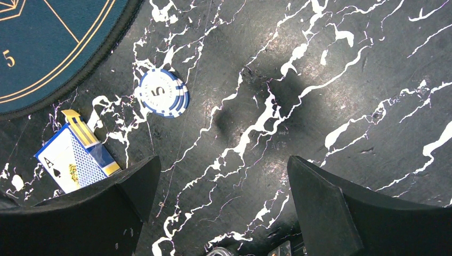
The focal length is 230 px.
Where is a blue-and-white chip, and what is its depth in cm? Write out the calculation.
Position in the image: (161, 92)
Endpoints: (142, 77), (184, 110)
Apparent span = √((184 − 142)² + (110 − 77)²) = 53 px
Actual span ≈ 4.9 cm
Distance from the camera = focal length × actual span / apparent span = 230 × 4.9 / 53 = 21.3 cm
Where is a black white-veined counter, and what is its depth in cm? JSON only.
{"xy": [320, 80], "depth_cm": 18.5}
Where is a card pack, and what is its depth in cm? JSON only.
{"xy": [75, 154], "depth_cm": 23.6}
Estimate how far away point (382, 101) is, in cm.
17.9
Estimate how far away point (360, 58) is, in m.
0.175
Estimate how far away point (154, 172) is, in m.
0.139
